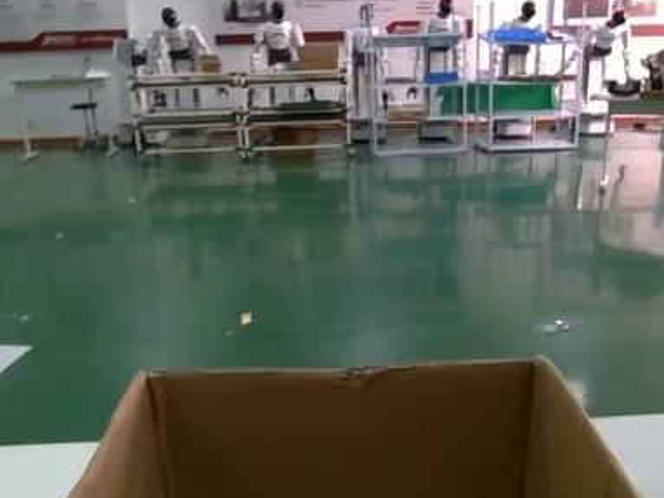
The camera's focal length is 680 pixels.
<question>closer to camera: the spot at (623, 372) or the spot at (656, 432)?</question>
<answer>The spot at (656, 432)</answer>
<question>how far is the spot at (117, 356) from the spot at (385, 347) in real life</question>
<answer>About 1.07m</answer>
<question>The spot at (517, 40) — depth?</question>
<answer>About 6.19m</answer>
<question>Could you estimate how far the spot at (337, 410) is from the camera?</question>
<answer>About 0.40m</answer>
<question>Tell me how far it is between the spot at (482, 472) and the spot at (656, 432).</question>
<answer>About 0.26m</answer>
<question>Out of the spot at (482, 472) and the spot at (385, 347), which is closer in?</question>
<answer>The spot at (482, 472)</answer>
<question>Depth to the spot at (117, 356), please.</question>
<answer>About 2.71m</answer>
<question>Taking depth into account, what's the distance between the spot at (337, 410) and the spot at (623, 372)?</question>
<answer>About 2.22m</answer>
